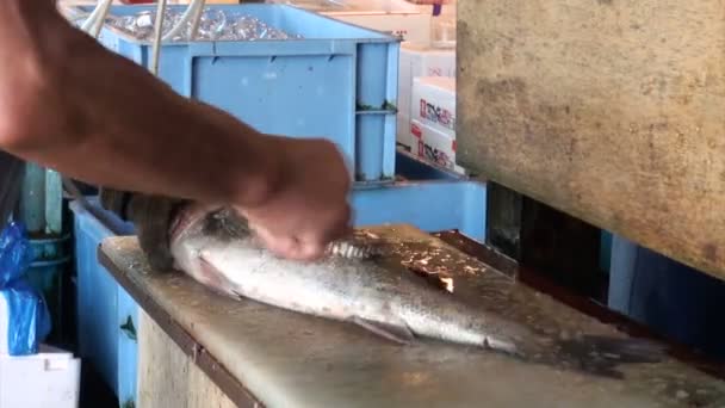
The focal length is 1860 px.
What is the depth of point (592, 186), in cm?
185.4
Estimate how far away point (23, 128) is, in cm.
139.2
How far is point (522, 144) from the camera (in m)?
1.953
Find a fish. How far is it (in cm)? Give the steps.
Location: (355, 291)
Endpoints: (169, 241), (656, 359)
Apparent size = √((656 − 169)² + (359 − 241)²) = 501 px
True size ≈ 50.0 cm
Depth = focal length × true size ÷ apparent size = 1860 × 50.0 ÷ 501 = 185.6 cm
